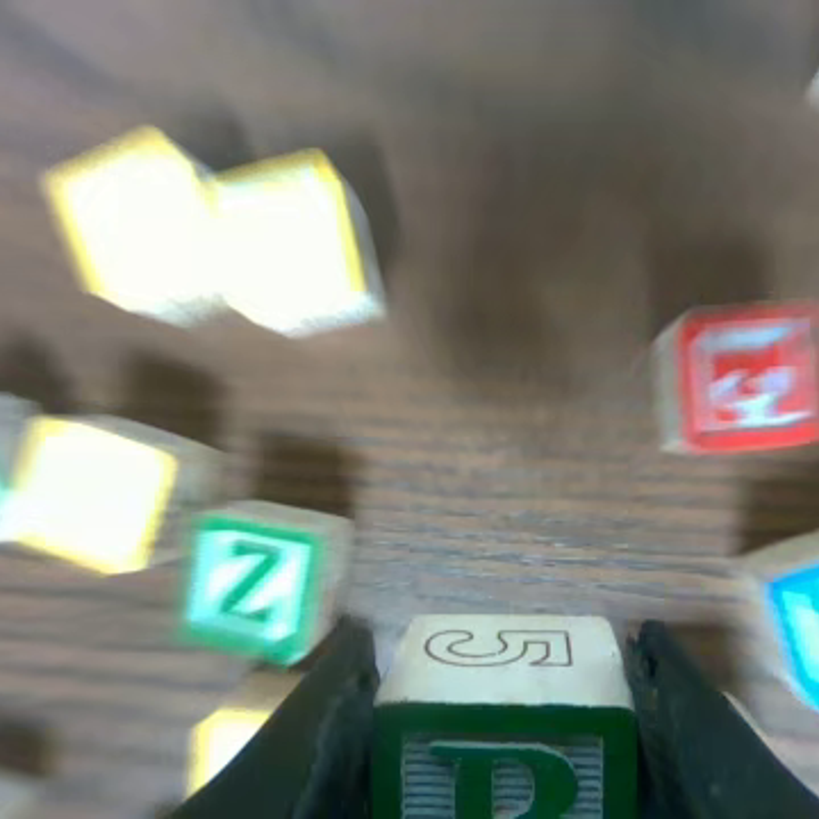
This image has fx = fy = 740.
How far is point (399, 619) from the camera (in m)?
0.201
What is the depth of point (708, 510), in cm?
19.8
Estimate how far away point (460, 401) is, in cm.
20.3
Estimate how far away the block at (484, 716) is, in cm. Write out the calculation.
True size ≈ 2.8 cm
Edges: (376, 716), (633, 716)
Size in the image = 633 − 376 = 257 px
Distance = focal length × true size / size in the image = 740 × 2.8 / 257 = 8.1 cm
